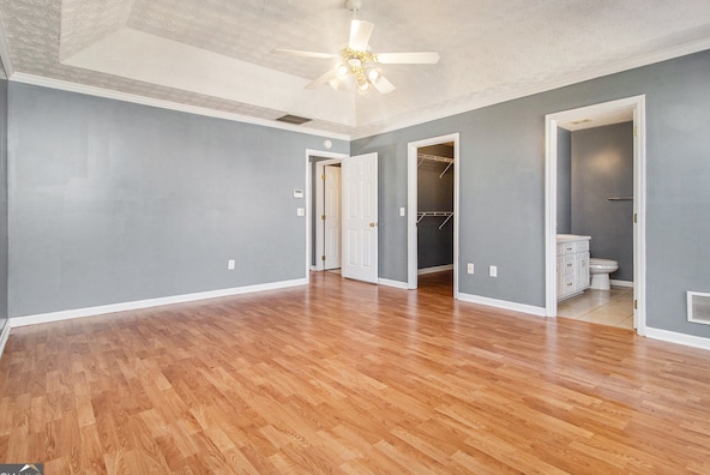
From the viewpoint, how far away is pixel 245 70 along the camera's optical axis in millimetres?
4365

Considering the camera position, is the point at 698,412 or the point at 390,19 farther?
the point at 390,19

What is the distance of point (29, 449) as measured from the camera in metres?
1.68

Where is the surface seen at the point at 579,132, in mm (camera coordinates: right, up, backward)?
(3653, 1711, -5996)

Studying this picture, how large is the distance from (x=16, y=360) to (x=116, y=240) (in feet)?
5.37

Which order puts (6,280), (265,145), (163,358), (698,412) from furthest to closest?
(265,145), (6,280), (163,358), (698,412)

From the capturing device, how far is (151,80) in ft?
12.5

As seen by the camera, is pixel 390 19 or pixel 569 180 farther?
pixel 569 180

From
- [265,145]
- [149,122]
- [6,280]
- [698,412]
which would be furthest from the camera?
[265,145]

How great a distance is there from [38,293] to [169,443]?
3005 millimetres

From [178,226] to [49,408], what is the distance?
9.12 ft

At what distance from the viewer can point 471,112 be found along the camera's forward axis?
15.1ft

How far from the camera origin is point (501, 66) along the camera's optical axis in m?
3.80

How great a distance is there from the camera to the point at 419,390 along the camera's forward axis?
7.53 feet

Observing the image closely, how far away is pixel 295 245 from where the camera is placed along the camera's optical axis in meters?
5.71

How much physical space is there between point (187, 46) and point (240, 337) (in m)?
3.12

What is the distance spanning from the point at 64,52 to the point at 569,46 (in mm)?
4520

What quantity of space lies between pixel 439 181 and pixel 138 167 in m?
5.16

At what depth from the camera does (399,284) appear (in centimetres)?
564

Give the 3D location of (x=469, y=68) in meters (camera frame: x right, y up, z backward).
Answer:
(1.25, 1.85, -4.01)

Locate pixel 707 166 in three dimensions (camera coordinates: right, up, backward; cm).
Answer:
(283, 58, -298)

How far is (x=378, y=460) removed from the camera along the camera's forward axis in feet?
5.39

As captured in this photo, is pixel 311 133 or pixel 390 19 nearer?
pixel 390 19
